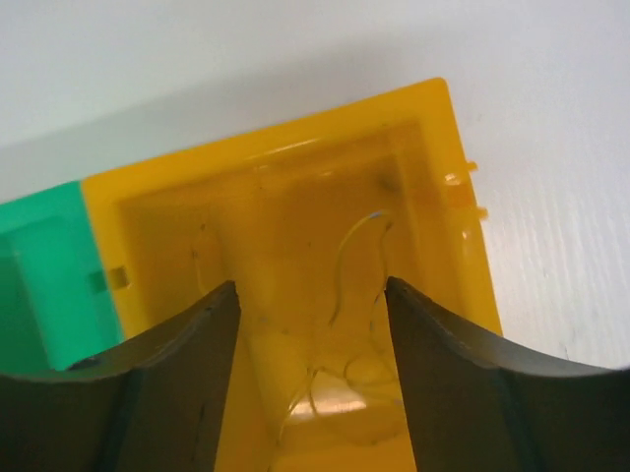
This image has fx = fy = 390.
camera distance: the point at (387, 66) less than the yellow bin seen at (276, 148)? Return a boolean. False
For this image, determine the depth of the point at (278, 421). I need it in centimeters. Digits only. 20.4
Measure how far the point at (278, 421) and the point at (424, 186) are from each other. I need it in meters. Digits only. 0.149
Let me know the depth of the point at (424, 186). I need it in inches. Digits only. 5.1
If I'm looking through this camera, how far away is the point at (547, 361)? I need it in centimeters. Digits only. 7.1
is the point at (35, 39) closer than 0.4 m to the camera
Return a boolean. True
